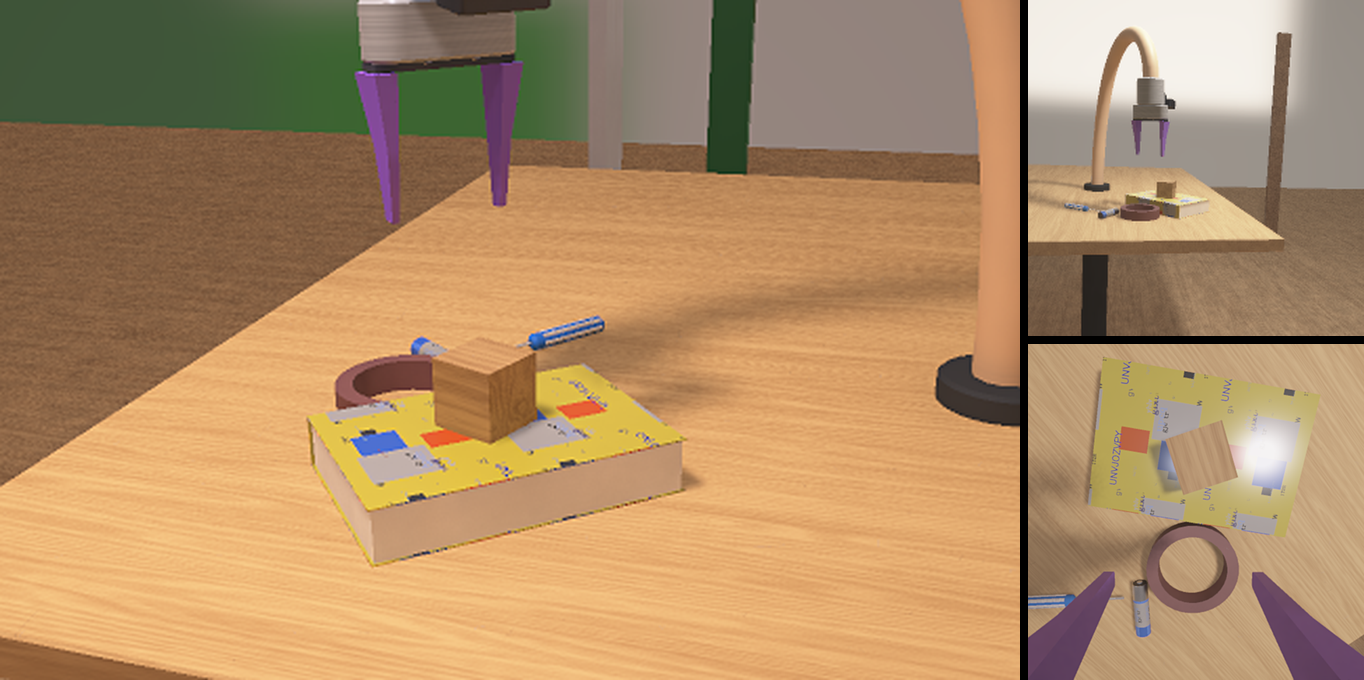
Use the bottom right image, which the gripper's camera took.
In the picture from the camera on the wrist, what's the up/down difference between the roll of tape at x=1199, y=597 and the gripper's direction line, in cm? 9.3 cm down.
Is the book at x=1184, y=406 on the gripper's line, within 5.1 cm? Return a boolean. False
What movement along the gripper's own three axes takes its tips to the battery at x=1141, y=608, in cm? 4.7 cm to the left, 10.4 cm down, 13.4 cm forward.
How far do the arm's fingertips sit from the screwdriver at x=1045, y=601, in cm? 23.3 cm.
hand lined up w/ the block at x=1202, y=457 to within 2.8 cm? Return a boolean. False
Please estimate how far the roll of tape at x=1199, y=597 lies ahead of the gripper tips along its pointing axis. (Unit: cm) 13.9 cm.
tcp to the book at x=1184, y=406 along the approach axis, how far
(Unit: cm) 12.3 cm.
